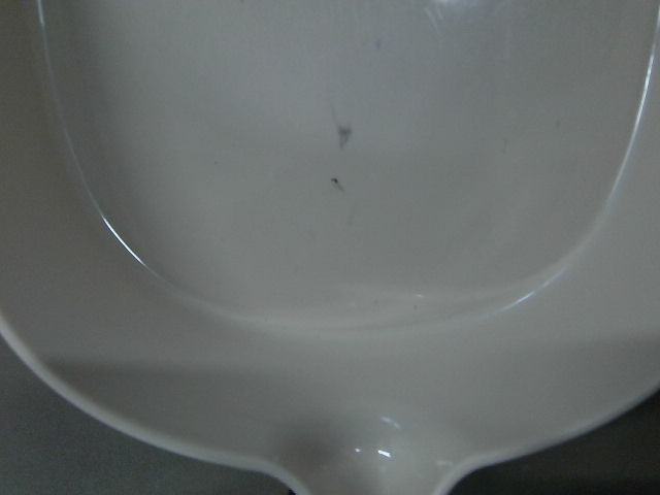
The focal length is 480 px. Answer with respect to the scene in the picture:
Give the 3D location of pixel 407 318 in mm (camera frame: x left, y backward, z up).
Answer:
(-25, -157, -22)

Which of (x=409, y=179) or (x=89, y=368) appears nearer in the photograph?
(x=89, y=368)

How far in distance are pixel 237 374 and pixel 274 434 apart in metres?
0.023

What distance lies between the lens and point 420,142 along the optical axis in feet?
0.516

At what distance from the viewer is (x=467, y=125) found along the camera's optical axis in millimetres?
157

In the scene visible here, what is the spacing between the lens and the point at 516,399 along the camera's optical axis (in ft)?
0.427

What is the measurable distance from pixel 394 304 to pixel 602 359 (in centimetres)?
6.1

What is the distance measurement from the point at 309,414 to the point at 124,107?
11.4cm

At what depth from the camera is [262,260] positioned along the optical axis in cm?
16.1

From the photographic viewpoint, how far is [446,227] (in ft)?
0.528

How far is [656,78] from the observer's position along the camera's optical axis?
0.505ft

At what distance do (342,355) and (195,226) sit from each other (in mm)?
65

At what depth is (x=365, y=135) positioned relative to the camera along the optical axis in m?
0.156

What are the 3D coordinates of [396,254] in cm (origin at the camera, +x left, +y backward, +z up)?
(-2.2, -16.1, -0.1)

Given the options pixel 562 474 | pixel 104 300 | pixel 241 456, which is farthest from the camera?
pixel 562 474

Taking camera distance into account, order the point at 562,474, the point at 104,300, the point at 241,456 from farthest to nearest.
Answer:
the point at 562,474 > the point at 104,300 > the point at 241,456

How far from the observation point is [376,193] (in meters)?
0.159

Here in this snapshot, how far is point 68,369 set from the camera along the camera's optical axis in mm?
118

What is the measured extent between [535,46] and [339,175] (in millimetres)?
74

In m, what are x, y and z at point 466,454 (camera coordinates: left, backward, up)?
(-0.034, -0.120, -0.051)

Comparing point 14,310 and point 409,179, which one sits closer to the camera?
point 14,310

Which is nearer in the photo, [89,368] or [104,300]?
[89,368]

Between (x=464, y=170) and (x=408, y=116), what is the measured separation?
0.085ft
